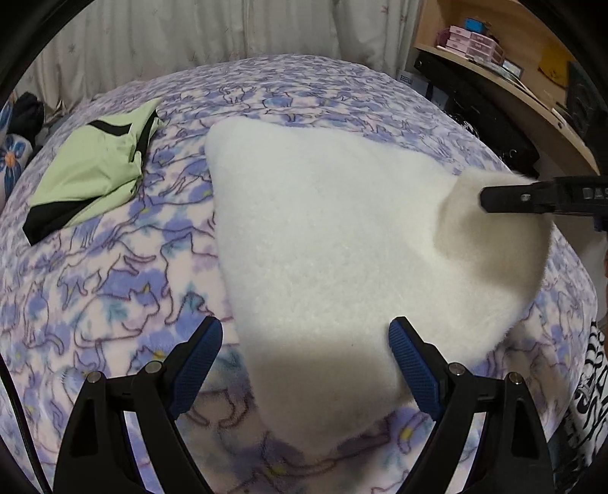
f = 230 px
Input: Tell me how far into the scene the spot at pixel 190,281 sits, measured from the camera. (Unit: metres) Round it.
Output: 0.20
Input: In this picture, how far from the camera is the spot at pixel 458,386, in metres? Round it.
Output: 0.06
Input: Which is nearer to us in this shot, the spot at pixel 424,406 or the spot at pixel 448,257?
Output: spot at pixel 424,406
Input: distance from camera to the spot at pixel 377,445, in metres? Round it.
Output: 0.12
